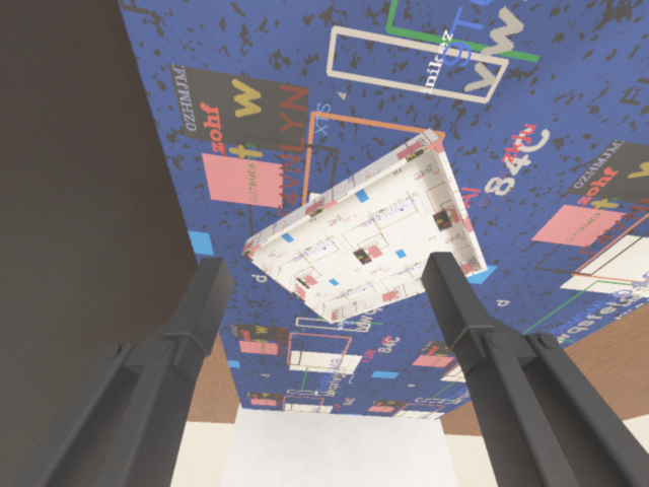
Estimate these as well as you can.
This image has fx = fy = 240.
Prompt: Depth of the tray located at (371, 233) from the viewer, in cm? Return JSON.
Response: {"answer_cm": 25.6}

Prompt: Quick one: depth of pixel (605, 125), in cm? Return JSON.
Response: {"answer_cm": 18.5}

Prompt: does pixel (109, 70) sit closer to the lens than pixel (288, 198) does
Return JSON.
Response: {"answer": false}

